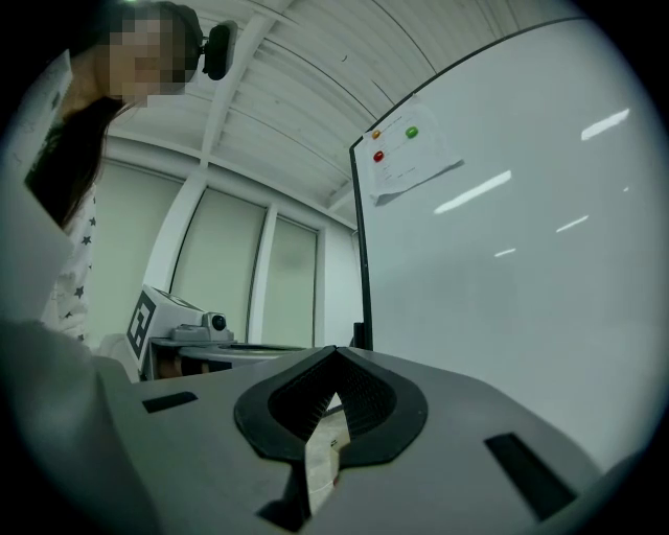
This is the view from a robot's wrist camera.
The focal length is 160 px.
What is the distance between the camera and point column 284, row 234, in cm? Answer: 215.2 centimeters or so.
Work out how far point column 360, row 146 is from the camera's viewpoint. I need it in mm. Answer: Point column 360, row 146 sits about 433 millimeters away.
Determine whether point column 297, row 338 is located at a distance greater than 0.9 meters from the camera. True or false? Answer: true
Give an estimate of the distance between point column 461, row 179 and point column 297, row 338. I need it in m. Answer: Around 2.209 meters.
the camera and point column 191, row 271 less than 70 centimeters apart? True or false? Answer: false
